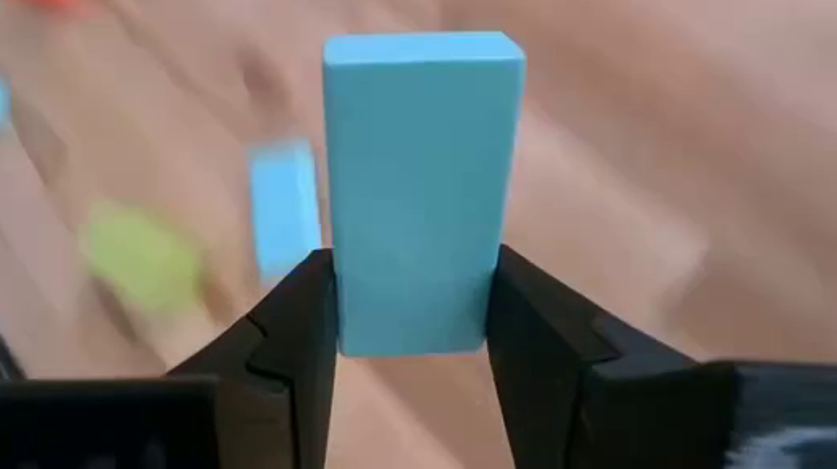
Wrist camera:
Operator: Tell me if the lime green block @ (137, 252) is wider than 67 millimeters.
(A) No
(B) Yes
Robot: (A)
